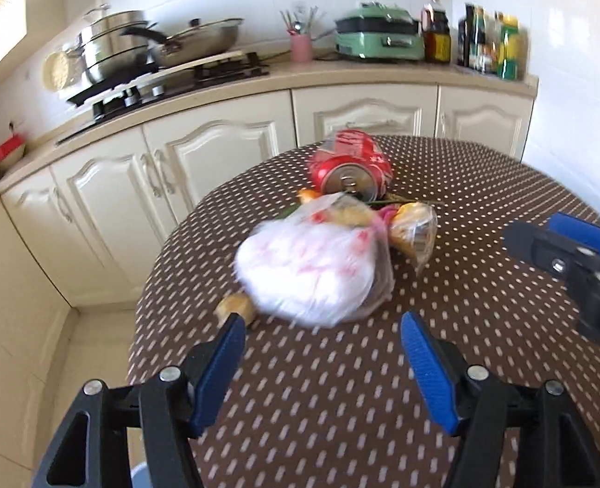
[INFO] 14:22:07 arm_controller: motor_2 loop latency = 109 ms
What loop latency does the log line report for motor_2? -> The log reports a loop latency of 109 ms for motor_2.
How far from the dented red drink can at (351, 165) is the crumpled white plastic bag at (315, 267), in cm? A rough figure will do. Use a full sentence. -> Measured in 3D, the distance from the crumpled white plastic bag at (315, 267) to the dented red drink can at (351, 165) is 12 cm.
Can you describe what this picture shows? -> A robot's gripper with blue-padded fingers reaches over a brown patterned table holding a red can, a crumpled plastic bag and a few small items, with white cabinets and a stove behind.
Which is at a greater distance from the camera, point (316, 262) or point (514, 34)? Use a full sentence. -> Of the two, point (316, 262) and point (514, 34), the farther is point (514, 34).
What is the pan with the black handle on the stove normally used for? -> Cooking food
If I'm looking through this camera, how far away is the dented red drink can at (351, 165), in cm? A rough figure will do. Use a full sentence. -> The z-distance from the camera to the dented red drink can at (351, 165) is 25 cm.
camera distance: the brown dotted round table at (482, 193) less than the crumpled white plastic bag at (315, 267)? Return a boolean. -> false
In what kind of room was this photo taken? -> A kitchen
